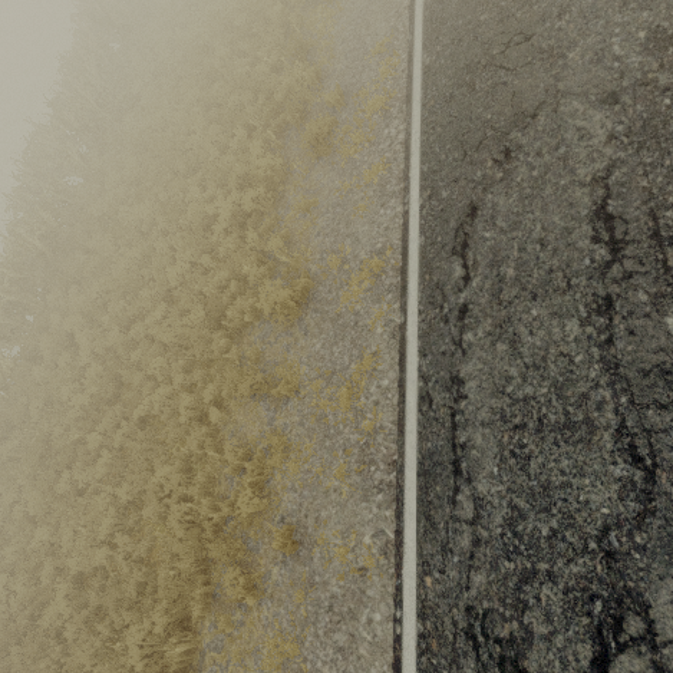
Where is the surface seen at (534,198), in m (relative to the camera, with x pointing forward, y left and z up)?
(6.05, -2.54, 1.75)

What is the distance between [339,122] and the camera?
9.50 meters

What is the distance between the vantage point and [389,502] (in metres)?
5.79

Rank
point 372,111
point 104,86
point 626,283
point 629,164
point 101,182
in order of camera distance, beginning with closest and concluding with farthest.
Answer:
point 626,283
point 629,164
point 372,111
point 101,182
point 104,86

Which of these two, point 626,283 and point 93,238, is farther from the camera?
point 93,238

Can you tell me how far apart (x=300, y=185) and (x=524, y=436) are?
6597 millimetres

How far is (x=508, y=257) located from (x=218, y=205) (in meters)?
6.80

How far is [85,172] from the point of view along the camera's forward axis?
16.6 metres

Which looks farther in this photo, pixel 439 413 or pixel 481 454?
pixel 439 413

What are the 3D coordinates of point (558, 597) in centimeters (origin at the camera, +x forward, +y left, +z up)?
(428, -211, -249)

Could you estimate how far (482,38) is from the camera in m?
7.72

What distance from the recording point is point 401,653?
16.2ft

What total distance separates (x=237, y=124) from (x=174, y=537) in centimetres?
948

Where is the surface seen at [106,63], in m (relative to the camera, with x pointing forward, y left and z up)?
(19.10, 9.34, 11.03)

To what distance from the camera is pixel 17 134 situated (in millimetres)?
29323

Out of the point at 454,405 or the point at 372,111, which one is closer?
the point at 454,405

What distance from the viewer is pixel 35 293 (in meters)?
15.6

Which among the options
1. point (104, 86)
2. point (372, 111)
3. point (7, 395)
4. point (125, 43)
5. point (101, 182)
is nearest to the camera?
point (372, 111)

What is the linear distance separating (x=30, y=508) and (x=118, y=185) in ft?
32.4

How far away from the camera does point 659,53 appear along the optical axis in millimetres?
5805

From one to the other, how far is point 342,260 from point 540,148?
3.33 meters

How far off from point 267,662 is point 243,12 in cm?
1601
